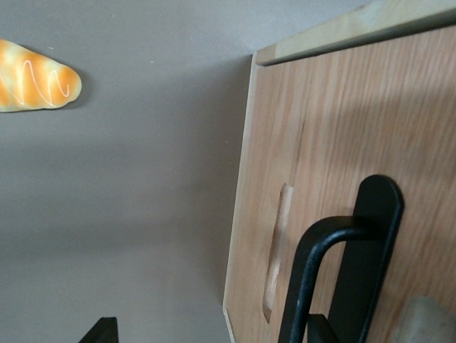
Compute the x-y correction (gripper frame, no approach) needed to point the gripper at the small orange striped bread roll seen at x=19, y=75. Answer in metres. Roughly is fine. It's 0.18 metres left and 0.14 metres up in the gripper's frame.
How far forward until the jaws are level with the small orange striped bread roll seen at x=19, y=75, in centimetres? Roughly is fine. That'd be 15 centimetres.
